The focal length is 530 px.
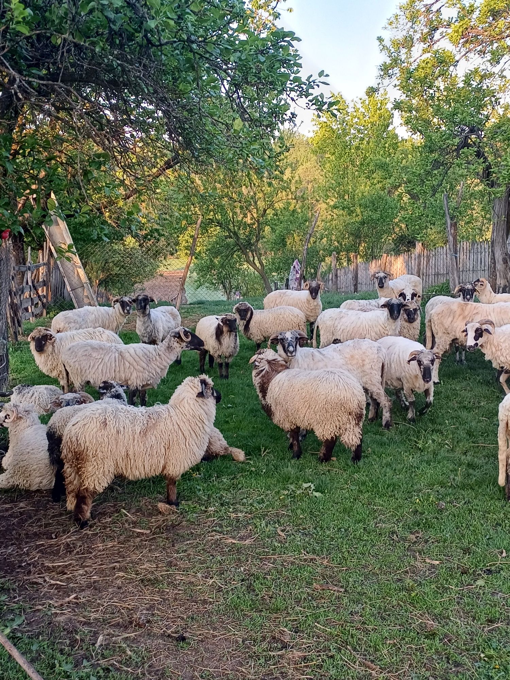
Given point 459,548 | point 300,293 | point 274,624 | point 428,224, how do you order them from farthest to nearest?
point 428,224, point 300,293, point 459,548, point 274,624

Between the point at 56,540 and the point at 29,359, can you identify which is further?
the point at 29,359

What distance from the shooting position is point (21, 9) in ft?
9.50

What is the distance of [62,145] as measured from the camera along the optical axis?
527cm

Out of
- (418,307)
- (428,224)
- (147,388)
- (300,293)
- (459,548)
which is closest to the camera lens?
(459,548)

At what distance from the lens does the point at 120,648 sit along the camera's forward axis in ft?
10.5

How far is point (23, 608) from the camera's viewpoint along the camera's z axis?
3605 mm

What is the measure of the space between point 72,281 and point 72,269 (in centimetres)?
25

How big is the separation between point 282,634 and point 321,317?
695 centimetres

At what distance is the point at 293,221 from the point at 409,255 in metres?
5.54

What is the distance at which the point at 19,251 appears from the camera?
17.1m

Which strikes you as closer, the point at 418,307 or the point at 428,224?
the point at 418,307

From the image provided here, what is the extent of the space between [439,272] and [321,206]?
10408mm

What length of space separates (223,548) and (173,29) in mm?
3999

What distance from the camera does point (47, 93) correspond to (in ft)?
16.2

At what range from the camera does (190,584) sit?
3.88m

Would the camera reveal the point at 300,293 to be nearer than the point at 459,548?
No

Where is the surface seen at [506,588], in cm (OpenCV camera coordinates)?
(176, 174, 369)

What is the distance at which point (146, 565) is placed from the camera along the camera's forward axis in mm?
4117

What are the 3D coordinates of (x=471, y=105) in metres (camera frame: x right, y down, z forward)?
(5.16, -5.57, 12.51)

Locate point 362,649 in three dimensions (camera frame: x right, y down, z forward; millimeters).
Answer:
(645, 1864, 3160)

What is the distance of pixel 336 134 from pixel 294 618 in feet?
90.2

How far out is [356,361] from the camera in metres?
7.10
